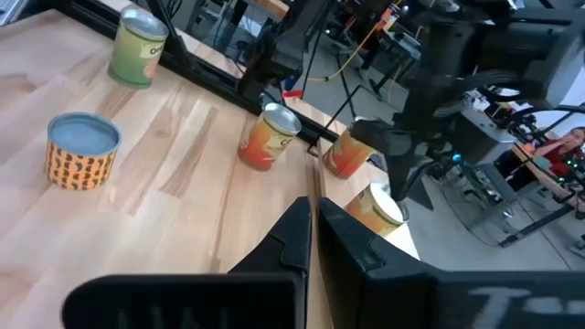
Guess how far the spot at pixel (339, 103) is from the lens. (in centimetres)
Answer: Roughly 332.4 cm from the viewpoint.
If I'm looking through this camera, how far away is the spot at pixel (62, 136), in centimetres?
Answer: It's about 29.6 cm away.
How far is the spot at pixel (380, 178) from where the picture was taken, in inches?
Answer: I'd say 25.6 in.
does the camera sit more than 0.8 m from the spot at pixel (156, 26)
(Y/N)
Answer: N.
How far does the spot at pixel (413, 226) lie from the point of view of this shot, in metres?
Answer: The spot at pixel (413, 226) sits about 2.330 m away.
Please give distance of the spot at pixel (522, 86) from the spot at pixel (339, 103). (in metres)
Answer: My estimate is 3.140 m.
